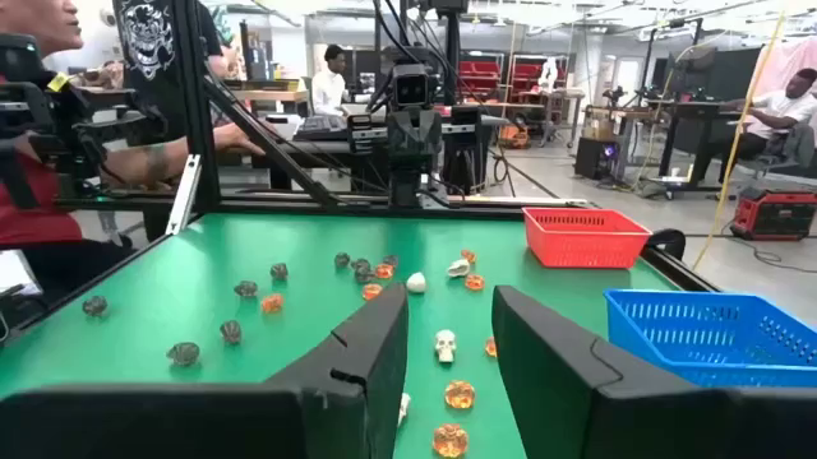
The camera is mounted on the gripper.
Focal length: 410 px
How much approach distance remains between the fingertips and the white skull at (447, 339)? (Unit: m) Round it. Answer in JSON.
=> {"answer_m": 0.25}
